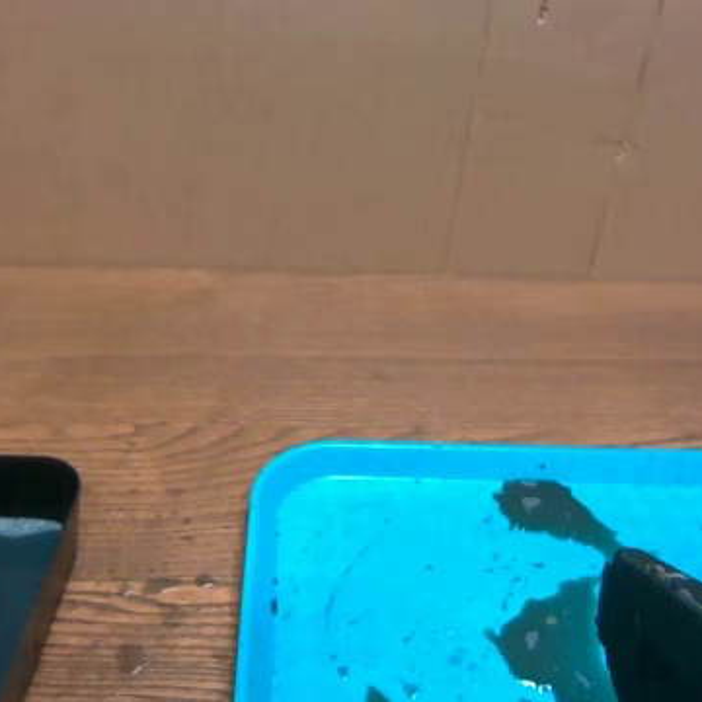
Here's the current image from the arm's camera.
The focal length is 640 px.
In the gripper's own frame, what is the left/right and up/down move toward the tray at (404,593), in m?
You'd move 0.051 meters right and 0.154 meters down.
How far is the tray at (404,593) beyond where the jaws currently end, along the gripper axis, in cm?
14.0 centimeters forward.
